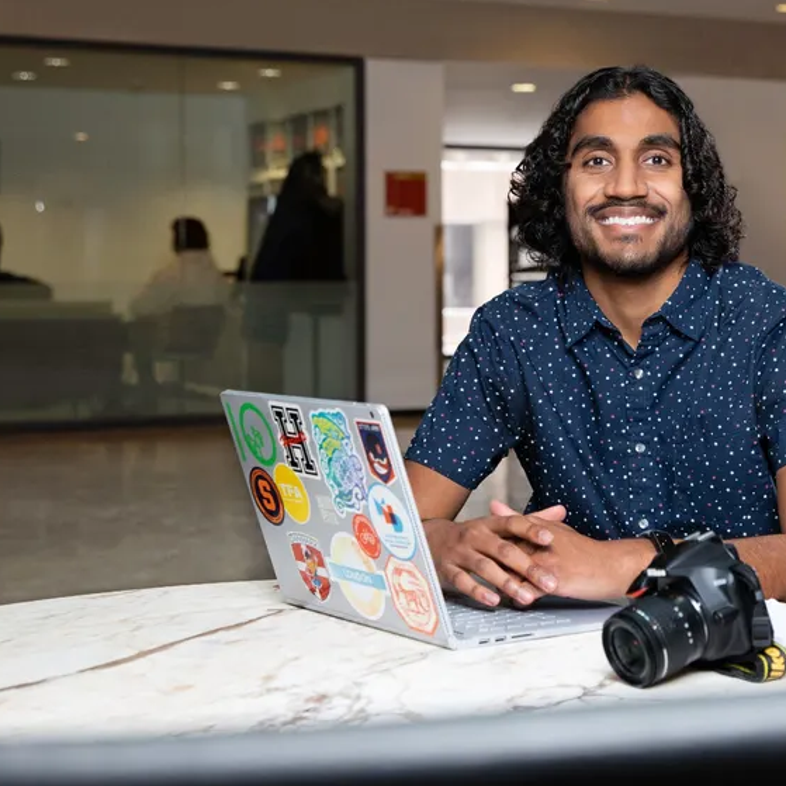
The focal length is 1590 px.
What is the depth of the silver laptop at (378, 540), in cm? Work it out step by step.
Edges: (225, 390), (515, 641)
Actual span ≈ 38.3 cm
Apparent span = sqrt((515 - 225)^2 + (641 - 390)^2) = 384 px
Distance from the camera = focal length * actual span / apparent span = 1590 * 38.3 / 384 = 158.6 cm
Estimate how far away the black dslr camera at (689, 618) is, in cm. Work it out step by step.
Edges: (601, 629), (773, 629)
Actual span ≈ 13.8 cm
Apparent span = 773 - 601 = 172 px
Distance from the camera = focal length * actual span / apparent span = 1590 * 13.8 / 172 = 127.6 cm
